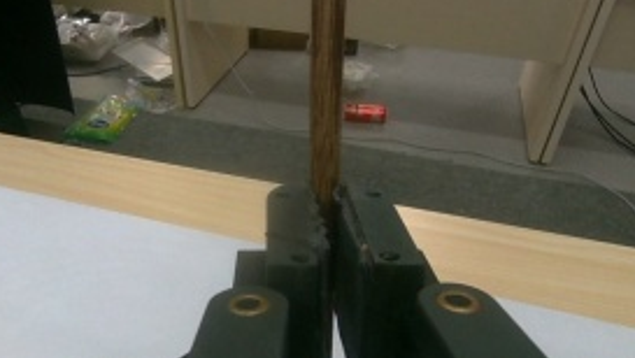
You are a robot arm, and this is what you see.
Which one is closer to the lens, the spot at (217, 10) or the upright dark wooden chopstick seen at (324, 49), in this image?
the upright dark wooden chopstick seen at (324, 49)
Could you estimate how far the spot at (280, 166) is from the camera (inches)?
61.4 inches
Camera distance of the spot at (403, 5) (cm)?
145.9 centimeters
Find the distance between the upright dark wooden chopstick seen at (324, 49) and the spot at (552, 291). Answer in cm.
33.3 centimeters
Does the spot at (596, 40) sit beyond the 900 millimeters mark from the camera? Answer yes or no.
yes
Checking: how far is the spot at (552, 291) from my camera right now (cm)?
35.5 centimeters
